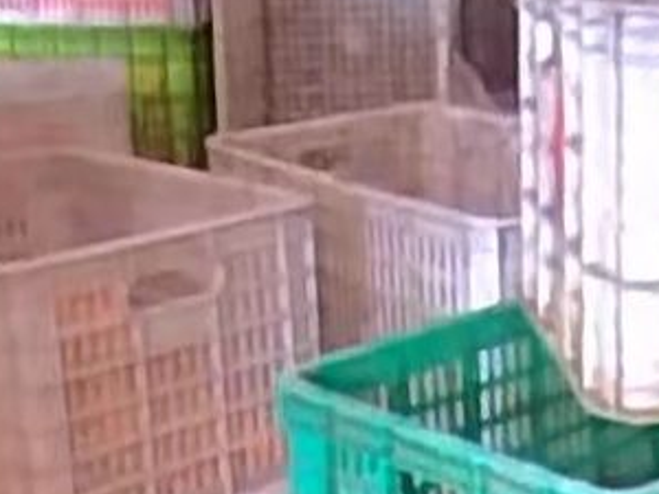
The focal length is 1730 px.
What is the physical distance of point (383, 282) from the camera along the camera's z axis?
1709 mm

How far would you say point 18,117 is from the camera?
88.12 inches

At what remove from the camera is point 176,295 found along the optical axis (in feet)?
5.274

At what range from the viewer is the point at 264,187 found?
1.712 metres

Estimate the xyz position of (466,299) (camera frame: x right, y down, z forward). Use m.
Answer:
(0.132, 0.051, 1.672)

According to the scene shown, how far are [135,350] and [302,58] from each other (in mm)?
1315

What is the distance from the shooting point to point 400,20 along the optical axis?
9.309 feet

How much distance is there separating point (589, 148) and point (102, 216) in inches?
33.17

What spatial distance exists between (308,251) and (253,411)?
15.8 centimetres

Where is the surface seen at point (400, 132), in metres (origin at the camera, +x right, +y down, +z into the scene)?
(0.083, -0.133, 2.022)

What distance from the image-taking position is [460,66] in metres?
2.617

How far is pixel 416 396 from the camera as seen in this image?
1366 mm

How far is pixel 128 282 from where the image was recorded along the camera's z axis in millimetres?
1581

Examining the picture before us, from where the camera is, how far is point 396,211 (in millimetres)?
1667

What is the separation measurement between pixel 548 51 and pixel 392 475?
0.342 m

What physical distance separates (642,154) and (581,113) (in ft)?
0.368

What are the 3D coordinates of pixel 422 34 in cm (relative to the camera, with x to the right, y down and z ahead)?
(15.1, -34.6, 282.3)

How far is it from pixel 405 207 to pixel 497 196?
0.471m
